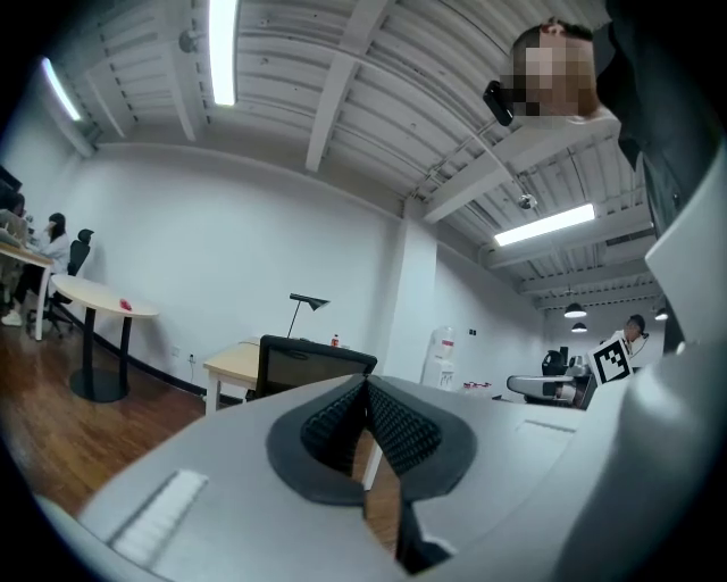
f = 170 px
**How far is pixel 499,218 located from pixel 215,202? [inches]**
148.8

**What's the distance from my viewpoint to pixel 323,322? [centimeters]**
176.9

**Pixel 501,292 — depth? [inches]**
126.5

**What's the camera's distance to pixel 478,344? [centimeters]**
271.6

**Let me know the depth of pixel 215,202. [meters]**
1.392

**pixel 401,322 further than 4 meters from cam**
no

